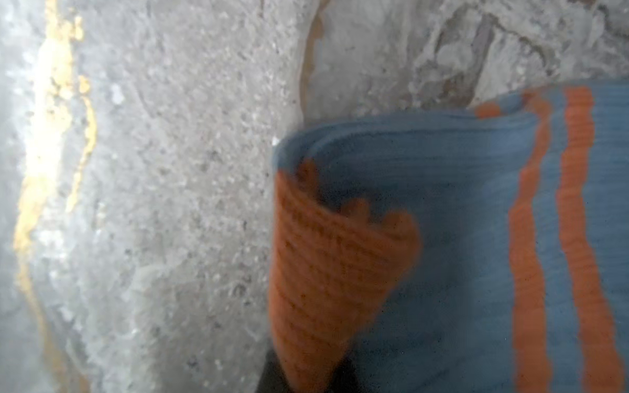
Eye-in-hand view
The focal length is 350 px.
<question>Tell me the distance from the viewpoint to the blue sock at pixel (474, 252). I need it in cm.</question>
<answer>10.9cm</answer>
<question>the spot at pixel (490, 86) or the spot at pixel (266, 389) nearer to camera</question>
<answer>the spot at pixel (266, 389)</answer>
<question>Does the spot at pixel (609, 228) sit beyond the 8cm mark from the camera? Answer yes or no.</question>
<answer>yes</answer>
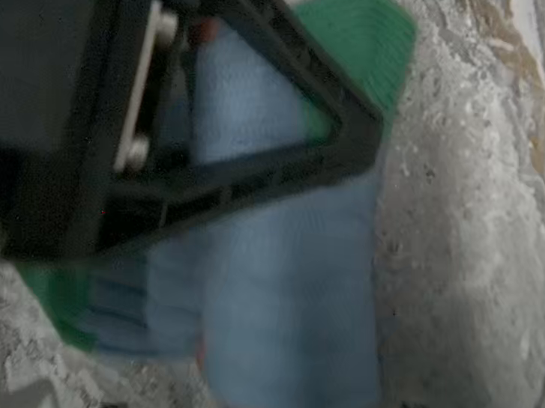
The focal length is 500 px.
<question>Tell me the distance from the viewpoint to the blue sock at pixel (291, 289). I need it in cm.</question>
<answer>12.4cm</answer>
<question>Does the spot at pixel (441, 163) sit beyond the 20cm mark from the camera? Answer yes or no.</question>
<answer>no</answer>
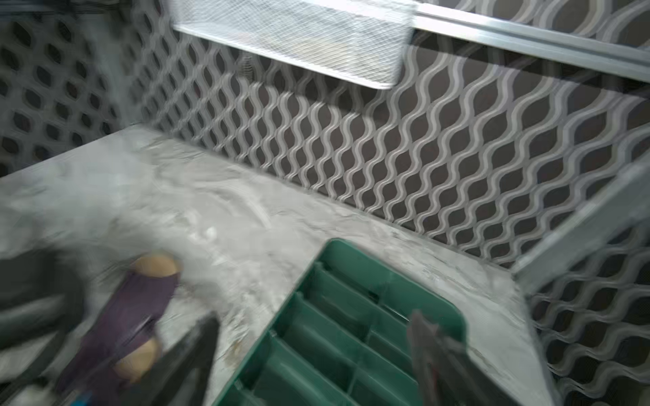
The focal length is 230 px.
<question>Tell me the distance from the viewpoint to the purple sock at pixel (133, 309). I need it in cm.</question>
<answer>34.5cm</answer>
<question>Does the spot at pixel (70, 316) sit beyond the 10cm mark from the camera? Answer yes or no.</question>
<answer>yes</answer>
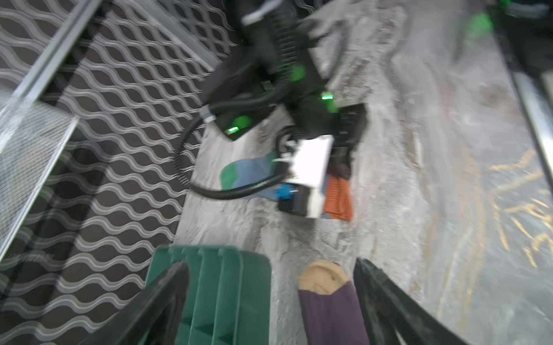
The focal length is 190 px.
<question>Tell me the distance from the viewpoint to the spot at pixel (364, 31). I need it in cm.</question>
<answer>39.4cm</answer>
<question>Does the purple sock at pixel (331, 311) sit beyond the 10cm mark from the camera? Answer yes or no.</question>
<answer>yes</answer>
